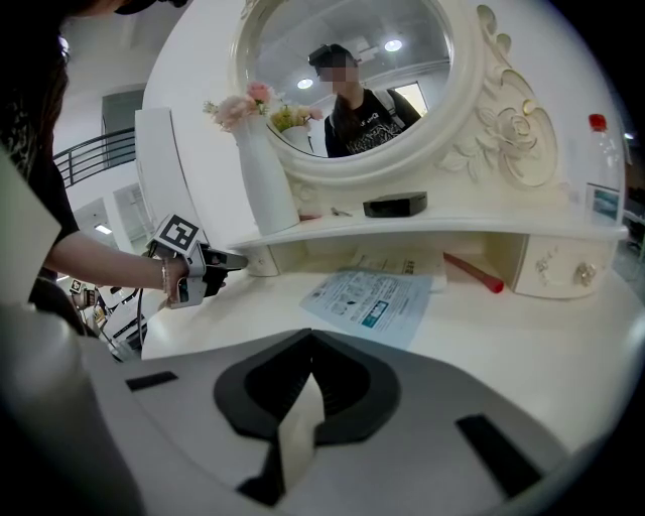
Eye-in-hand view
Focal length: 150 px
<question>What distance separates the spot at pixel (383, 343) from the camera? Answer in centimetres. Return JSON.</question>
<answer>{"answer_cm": 12.6}</answer>
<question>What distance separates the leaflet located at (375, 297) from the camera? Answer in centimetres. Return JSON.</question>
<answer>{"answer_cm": 17.8}</answer>
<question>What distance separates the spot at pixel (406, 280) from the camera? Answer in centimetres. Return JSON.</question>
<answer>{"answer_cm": 18.5}</answer>
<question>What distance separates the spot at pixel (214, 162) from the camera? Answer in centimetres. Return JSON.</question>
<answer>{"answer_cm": 49.8}</answer>
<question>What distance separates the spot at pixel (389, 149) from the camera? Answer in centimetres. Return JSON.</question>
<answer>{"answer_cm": 18.8}</answer>
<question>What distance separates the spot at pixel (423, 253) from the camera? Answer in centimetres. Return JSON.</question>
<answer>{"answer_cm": 21.8}</answer>
